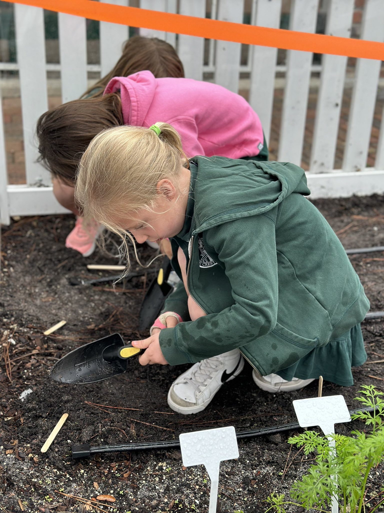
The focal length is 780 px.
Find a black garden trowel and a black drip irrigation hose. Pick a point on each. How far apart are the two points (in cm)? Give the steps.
Black garden trowel: at (94, 360), depth ~ 166.9 cm
Black drip irrigation hose: at (176, 444), depth ~ 154.1 cm
Gap across the image ~ 23.2 cm
Depth gap = 166.9 - 154.1 = 12.8 cm
Total distance = sqrt(gap across the image**2 + depth gap**2) = sqrt(23.2**2 + 12.8**2) = 26.5 cm
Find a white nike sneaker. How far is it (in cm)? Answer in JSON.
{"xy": [203, 382], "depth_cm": 166.2}
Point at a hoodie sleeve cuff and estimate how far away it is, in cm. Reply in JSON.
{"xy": [172, 348], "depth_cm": 146.8}
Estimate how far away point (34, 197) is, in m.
2.31
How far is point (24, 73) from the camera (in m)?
2.15
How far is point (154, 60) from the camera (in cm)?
197.4
